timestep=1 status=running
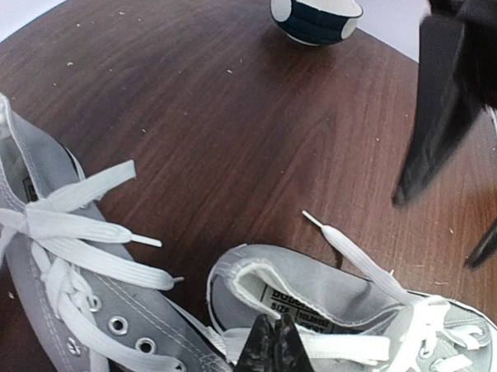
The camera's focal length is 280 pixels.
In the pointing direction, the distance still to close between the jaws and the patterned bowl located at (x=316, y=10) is 0.24 m.
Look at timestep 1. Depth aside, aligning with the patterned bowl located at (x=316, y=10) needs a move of 0.04 m right and 0.15 m up.
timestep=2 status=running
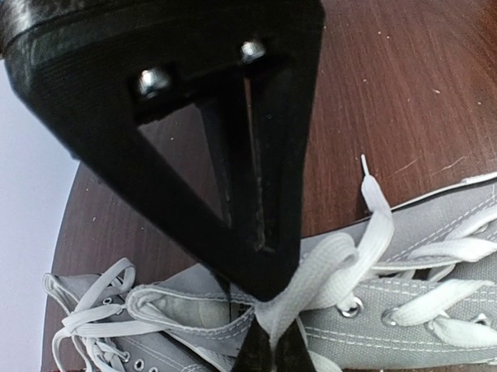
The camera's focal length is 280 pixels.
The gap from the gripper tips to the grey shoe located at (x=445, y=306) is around 0.06 m.
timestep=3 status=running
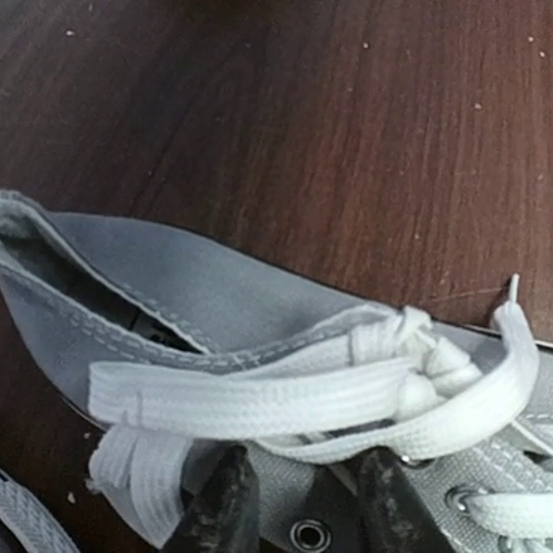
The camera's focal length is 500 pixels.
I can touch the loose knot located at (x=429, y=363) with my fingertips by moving 0.02 m right, 0.02 m up and 0.01 m forward.
